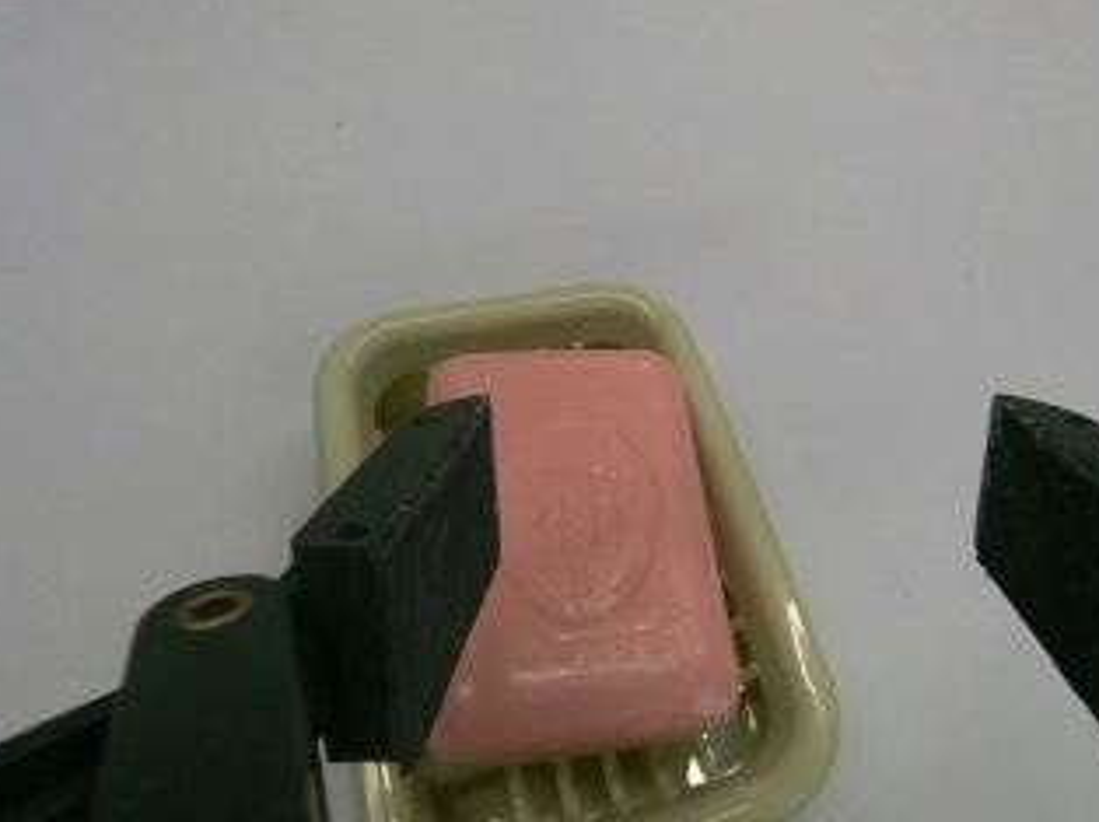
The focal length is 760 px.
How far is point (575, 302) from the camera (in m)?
0.18
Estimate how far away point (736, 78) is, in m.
0.29
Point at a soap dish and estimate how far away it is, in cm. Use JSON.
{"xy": [747, 771], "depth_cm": 13.5}
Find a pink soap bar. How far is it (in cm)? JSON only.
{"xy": [600, 655], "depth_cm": 12.7}
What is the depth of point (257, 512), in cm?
17.5
